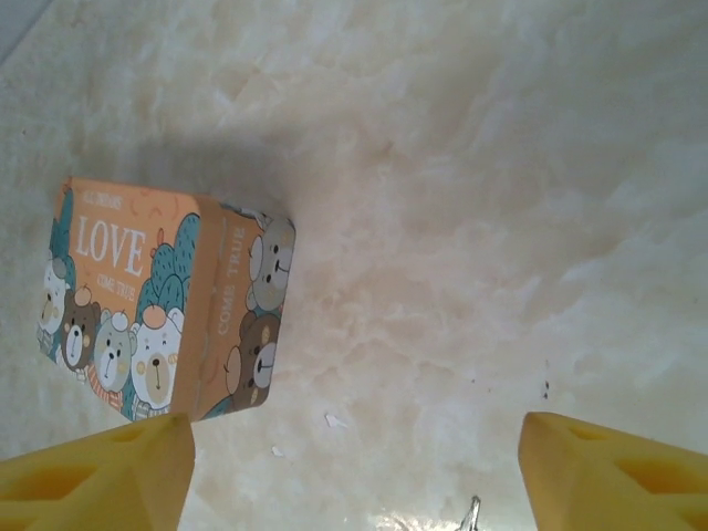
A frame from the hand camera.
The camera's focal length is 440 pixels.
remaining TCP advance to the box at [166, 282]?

Roughly 13.1 centimeters.

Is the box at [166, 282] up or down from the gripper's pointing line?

Down.

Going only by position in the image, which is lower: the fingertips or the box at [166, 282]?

The fingertips.

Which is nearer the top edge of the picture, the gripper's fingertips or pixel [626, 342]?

Pixel [626, 342].

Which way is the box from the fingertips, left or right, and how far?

Left: 9.7 centimeters.

